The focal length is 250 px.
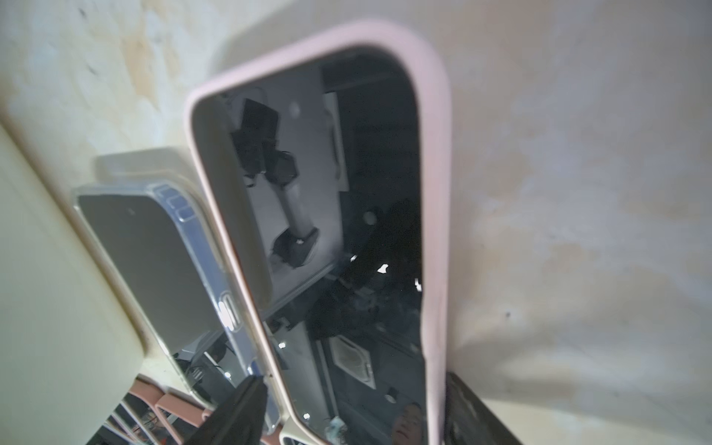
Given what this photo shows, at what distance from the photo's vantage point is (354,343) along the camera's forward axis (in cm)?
9.5

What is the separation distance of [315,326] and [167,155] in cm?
8.6

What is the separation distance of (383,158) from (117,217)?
0.129 metres

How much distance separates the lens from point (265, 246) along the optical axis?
9.0 centimetres

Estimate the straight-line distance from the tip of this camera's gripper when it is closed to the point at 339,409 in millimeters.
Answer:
33

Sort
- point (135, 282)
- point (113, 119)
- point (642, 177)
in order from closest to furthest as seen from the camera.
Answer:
point (642, 177) → point (113, 119) → point (135, 282)

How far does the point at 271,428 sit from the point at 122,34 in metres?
0.182

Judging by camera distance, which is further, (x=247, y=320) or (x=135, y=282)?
(x=135, y=282)

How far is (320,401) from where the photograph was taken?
120mm

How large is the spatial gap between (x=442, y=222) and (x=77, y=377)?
21.5cm

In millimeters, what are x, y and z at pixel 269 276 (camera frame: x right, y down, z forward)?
(-32, 15, 96)

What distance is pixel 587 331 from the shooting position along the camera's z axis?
0.218 feet

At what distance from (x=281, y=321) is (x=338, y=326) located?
2.7 centimetres

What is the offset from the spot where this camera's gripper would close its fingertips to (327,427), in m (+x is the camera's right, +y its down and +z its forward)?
(-0.013, 0.040, 0.031)

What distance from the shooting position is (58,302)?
0.450 feet

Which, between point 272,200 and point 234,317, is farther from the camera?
point 234,317

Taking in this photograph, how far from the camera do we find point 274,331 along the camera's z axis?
109 millimetres

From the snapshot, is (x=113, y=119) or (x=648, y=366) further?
(x=113, y=119)

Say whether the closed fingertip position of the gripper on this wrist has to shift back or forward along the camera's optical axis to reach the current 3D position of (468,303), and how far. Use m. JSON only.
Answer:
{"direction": "back", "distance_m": 0.019}

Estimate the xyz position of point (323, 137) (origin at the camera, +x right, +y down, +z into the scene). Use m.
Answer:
(-0.007, -0.024, 0.066)

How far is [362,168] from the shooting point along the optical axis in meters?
0.066

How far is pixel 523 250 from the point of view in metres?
0.064

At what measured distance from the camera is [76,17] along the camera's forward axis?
0.285 ft

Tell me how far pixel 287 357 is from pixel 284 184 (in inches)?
3.02

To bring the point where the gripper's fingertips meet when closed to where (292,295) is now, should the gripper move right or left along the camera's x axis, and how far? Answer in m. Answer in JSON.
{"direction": "left", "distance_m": 0.023}

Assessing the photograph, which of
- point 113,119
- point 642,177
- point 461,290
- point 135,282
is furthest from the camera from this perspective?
point 135,282

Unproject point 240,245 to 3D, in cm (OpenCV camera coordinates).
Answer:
(-4.2, 0.3, 9.4)
